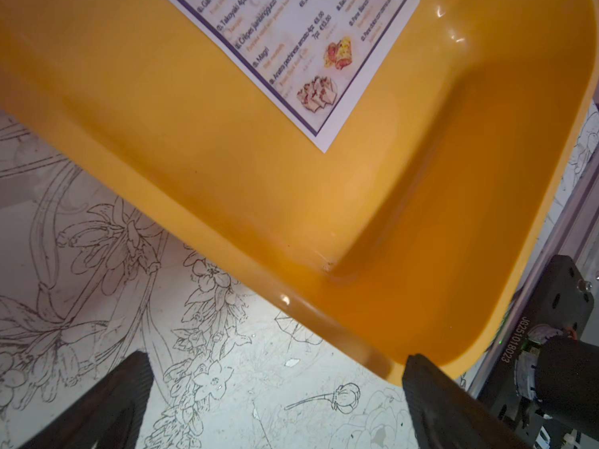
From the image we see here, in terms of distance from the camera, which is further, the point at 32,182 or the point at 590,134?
the point at 590,134

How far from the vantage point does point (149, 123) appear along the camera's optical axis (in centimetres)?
13.0

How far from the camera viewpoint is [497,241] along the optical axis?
0.480 feet

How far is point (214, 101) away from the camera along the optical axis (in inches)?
5.66

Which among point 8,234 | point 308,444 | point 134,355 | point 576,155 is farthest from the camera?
point 576,155

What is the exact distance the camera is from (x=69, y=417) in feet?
0.209

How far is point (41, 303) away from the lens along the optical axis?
0.381ft

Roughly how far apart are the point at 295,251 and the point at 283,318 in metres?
0.039

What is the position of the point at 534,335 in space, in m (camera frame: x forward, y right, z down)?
(0.252, 0.202, 0.090)

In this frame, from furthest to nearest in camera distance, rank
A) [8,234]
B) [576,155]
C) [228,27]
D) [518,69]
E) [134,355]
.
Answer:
[576,155] → [518,69] → [228,27] → [8,234] → [134,355]

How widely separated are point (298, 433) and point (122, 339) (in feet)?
0.389

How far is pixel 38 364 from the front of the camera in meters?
0.116

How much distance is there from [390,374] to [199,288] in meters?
0.100

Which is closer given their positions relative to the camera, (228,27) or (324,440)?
(228,27)

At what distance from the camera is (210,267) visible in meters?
0.148

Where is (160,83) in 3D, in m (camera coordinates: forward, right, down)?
(0.132, -0.072, -0.068)

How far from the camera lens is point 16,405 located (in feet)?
0.371

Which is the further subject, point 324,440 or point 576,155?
point 576,155

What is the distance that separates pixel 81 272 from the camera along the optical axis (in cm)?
12.2

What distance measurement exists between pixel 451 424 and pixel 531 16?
0.245m

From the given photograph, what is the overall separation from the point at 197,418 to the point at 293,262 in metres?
0.095

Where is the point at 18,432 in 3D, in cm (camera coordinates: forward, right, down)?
(11.3, -12.7, 8.8)

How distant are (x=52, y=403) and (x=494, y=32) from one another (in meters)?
0.349
